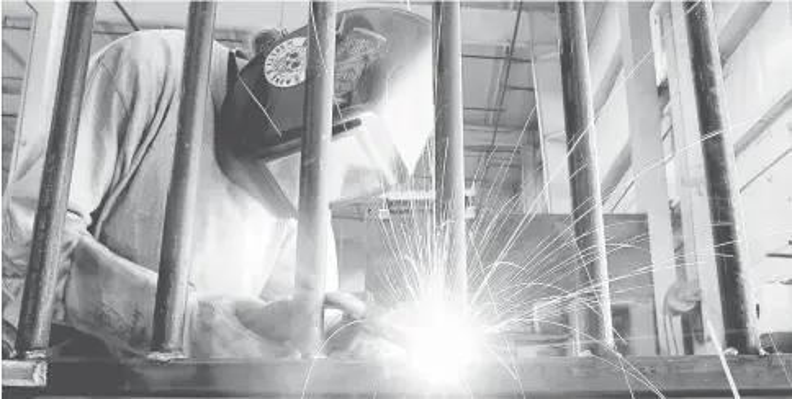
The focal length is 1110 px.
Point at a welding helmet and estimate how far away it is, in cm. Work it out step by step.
Pixel: (357, 107)
Edges: (234, 151), (431, 66)
Span in the image = √((431 - 234)² + (151 - 66)²) = 215 px
Real span ≈ 28.0 cm
Distance from the camera = focal length × real span / span in the image = 1110 × 28.0 / 215 = 144.6 cm
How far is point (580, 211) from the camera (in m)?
1.039
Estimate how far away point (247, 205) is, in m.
1.561
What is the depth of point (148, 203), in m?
1.353
